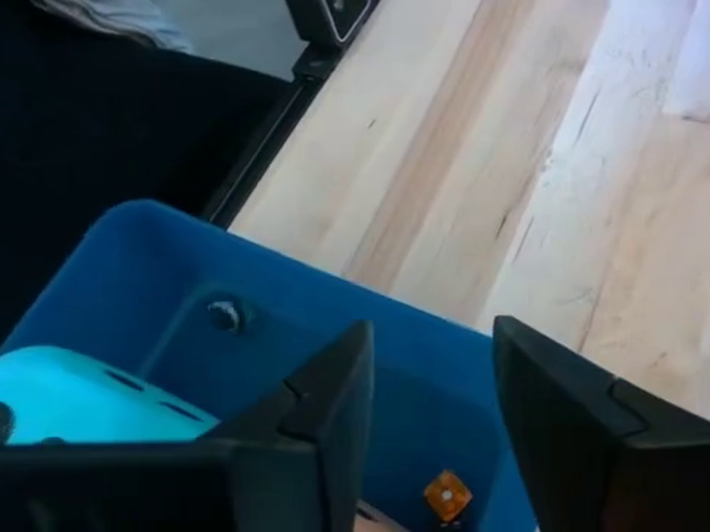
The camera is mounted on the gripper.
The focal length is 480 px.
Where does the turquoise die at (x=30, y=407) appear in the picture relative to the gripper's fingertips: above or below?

below

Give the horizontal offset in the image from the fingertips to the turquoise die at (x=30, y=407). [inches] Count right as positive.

-4.7

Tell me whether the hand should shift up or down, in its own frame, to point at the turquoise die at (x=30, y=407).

down

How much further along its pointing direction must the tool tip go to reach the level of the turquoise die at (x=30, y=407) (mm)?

21

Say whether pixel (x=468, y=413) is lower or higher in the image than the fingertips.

lower

